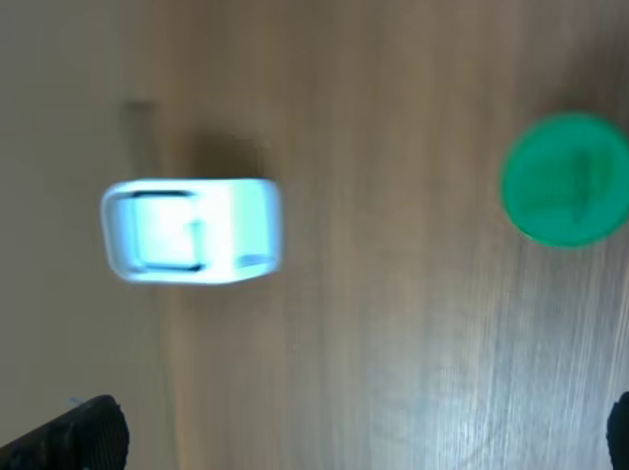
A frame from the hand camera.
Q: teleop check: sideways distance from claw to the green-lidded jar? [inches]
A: right by 4.0 inches
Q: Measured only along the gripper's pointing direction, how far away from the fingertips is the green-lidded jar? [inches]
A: 6.3 inches
